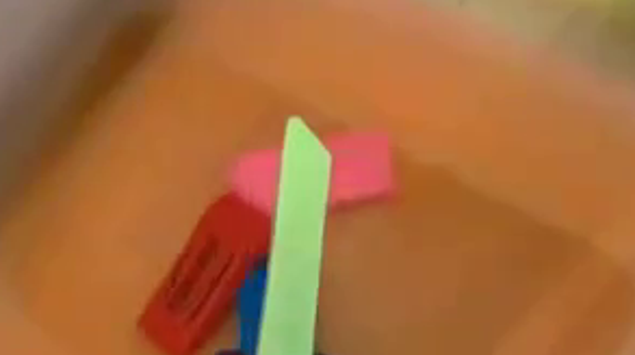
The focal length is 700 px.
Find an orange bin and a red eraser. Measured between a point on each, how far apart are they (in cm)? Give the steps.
Orange bin: at (573, 295), depth ≈ 19.0 cm
Red eraser: at (187, 308), depth ≈ 21.3 cm
Gap in the image plane ≈ 10.6 cm
Depth gap = 21.3 - 19.0 = 2.3 cm
Total distance = √(gap in the image plane² + depth gap²) = √(10.6² + 2.3²) = 10.8 cm
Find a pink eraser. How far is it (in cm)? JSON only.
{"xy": [360, 150], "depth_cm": 20.7}
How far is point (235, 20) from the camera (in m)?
0.209
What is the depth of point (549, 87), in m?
0.198
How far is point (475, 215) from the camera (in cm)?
20.1
